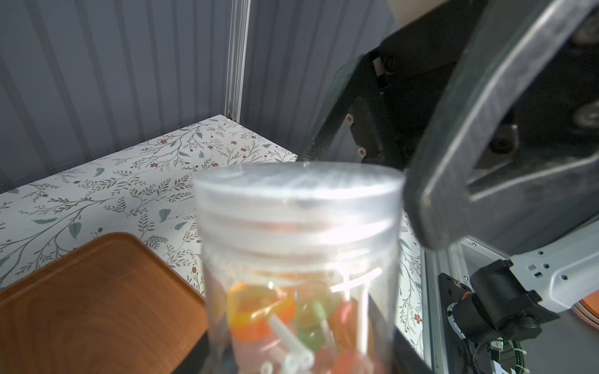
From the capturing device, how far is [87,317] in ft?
0.833

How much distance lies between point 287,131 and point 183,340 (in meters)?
0.579

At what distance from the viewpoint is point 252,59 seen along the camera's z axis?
2.138 ft

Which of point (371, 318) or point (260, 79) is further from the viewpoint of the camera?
point (260, 79)

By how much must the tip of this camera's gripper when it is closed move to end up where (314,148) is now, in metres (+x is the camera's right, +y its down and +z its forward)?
(0.007, -0.067, 0.001)

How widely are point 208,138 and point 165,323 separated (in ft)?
1.451

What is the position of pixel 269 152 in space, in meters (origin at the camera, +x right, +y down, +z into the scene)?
(-0.088, -0.095, 0.627)

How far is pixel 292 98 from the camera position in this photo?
65.1 cm

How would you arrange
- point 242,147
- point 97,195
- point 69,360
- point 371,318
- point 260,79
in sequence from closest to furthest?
point 371,318, point 69,360, point 97,195, point 242,147, point 260,79

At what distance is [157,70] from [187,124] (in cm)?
16.5

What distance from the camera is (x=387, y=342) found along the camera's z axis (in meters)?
0.066

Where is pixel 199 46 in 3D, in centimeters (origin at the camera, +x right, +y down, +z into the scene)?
(-25.7, -33.7, 53.9)

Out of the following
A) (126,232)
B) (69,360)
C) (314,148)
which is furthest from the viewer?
(126,232)

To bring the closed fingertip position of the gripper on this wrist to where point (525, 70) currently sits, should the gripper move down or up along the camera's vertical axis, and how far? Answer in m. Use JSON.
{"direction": "up", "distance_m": 0.073}

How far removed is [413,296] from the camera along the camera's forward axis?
16.17 inches

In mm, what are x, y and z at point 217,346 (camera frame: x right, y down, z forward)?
(-26, 47, 66)

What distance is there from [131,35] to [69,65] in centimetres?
11.6

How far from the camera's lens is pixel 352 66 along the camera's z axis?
0.103m

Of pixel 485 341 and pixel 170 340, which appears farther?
pixel 485 341

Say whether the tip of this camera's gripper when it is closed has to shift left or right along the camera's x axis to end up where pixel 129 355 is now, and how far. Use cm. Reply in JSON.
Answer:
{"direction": "left", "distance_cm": 19.7}

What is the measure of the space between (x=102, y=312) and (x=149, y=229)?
0.124 metres

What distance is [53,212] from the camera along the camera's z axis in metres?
0.333

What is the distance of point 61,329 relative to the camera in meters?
0.240

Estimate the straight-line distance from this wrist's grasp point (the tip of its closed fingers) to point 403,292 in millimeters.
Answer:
403

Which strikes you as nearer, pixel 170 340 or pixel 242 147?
pixel 170 340

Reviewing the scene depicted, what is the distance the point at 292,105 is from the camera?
2.162ft

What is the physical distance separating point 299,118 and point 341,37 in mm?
233
